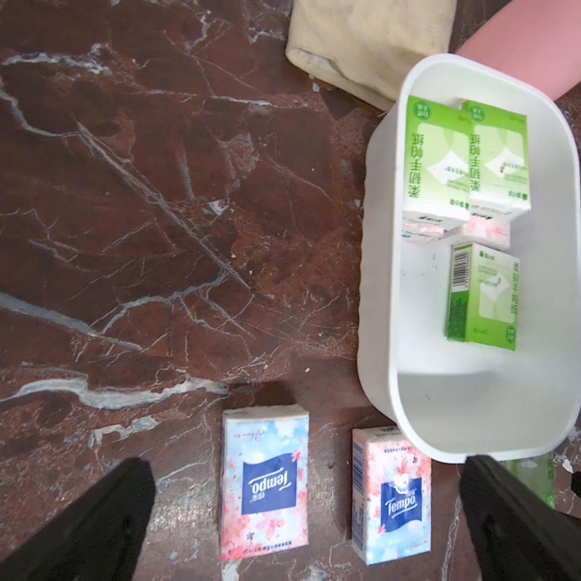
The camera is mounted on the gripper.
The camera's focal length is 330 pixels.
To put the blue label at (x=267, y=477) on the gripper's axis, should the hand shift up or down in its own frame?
down
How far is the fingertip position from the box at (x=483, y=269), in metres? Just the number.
0.221
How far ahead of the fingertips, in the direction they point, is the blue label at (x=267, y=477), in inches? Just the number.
2.4
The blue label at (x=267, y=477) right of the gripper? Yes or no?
No
